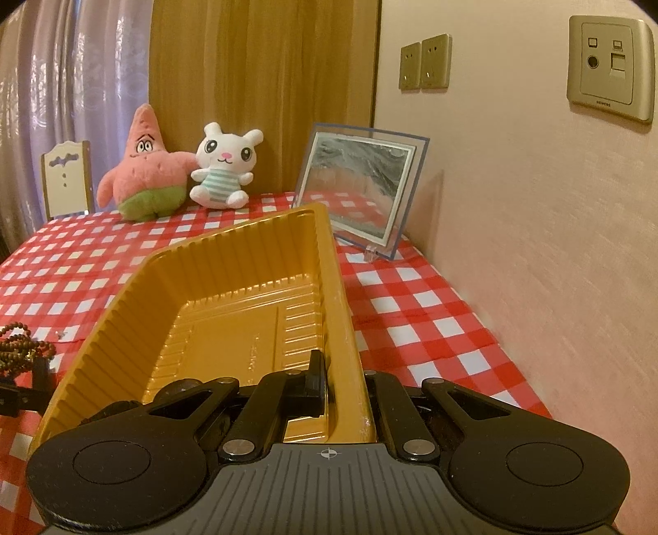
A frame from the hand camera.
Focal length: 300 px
Tell me the distance between the camera and the surface at (421, 258). Measure in millimetres. Digits only.
428
What distance is there between the surface at (375, 271) and the surface at (182, 280) (millimetres)? Digits only.
234
Which is further off, the surface at (171, 352) or the surface at (477, 126)?
surface at (477, 126)
Tell me the distance from the viewpoint to the surface at (182, 280). Measure in millimetres. Digits only.
275
